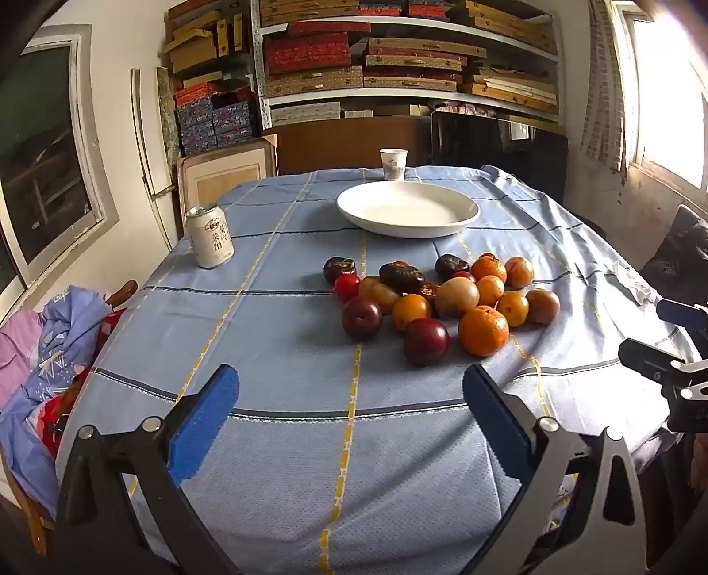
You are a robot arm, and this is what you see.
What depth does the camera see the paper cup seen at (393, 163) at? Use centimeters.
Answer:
65.0 cm.
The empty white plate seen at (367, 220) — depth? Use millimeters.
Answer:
392 mm.
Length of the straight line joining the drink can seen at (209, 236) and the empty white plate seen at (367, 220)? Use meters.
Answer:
0.236 m.
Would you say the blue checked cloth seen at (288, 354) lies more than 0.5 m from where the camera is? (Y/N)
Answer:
N.
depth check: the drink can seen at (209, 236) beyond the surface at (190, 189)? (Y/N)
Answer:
N.
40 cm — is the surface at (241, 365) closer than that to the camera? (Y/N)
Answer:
Y.
